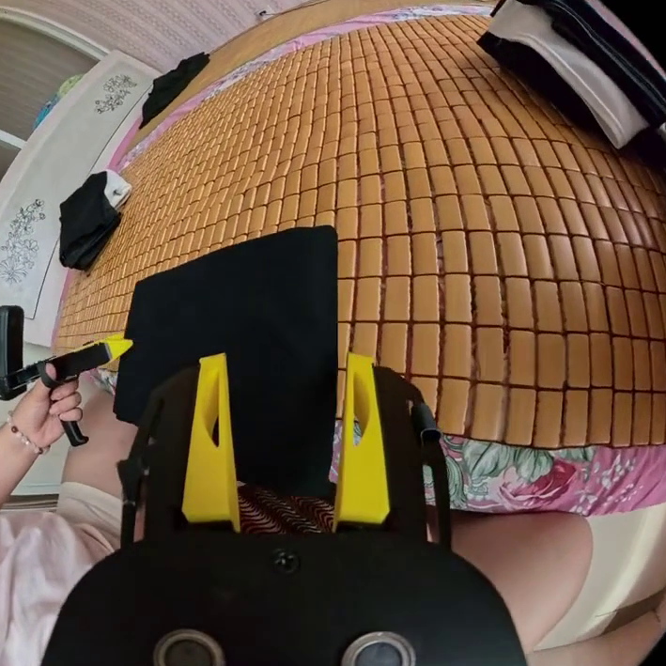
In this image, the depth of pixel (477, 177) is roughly 0.203m.
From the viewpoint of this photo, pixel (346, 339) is 0.214m away.
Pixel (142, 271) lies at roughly 0.403m from the camera.
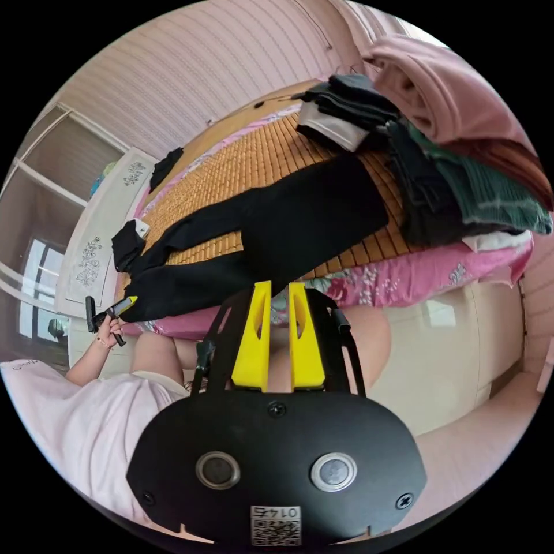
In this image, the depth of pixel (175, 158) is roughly 1.045m.
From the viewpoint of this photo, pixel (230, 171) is 0.500m away.
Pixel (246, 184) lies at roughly 0.424m from the camera.
